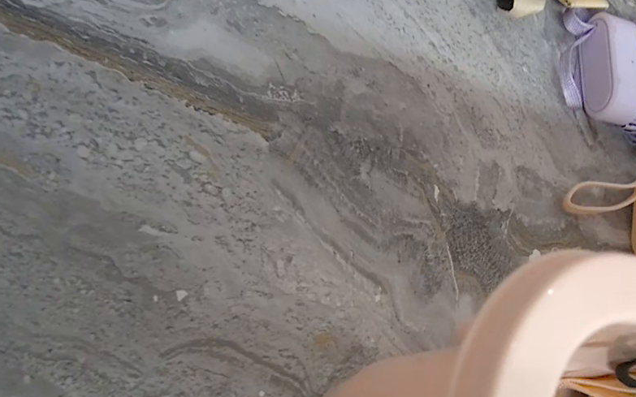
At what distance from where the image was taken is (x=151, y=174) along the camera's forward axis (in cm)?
20.8

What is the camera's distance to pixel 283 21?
0.237 meters

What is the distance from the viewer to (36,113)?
0.665 ft

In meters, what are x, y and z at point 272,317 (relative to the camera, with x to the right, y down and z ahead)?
(-0.015, 0.041, 0.209)

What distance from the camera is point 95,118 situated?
0.207 metres

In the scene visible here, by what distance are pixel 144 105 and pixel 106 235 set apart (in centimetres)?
4.2

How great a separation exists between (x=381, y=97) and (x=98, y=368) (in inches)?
5.49

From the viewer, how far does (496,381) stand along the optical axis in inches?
2.77

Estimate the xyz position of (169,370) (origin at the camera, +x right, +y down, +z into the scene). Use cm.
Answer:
(-4.6, 5.4, 19.5)

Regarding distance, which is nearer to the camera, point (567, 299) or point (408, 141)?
point (567, 299)

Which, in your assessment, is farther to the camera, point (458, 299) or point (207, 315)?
point (458, 299)

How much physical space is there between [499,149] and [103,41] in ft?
0.521

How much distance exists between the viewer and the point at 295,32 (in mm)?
237

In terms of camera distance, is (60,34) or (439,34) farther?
(439,34)

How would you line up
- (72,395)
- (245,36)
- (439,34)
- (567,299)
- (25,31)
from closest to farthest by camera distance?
1. (567,299)
2. (72,395)
3. (25,31)
4. (245,36)
5. (439,34)

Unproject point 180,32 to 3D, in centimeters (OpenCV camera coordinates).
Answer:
(-4.2, -5.1, 22.2)

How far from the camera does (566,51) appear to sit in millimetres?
276

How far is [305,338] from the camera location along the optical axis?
21.0 cm

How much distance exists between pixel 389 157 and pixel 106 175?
3.93 inches

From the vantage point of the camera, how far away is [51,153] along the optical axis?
20.1cm

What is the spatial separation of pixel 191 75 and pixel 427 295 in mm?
115

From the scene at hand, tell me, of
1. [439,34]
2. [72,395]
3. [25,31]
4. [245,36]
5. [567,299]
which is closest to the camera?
[567,299]
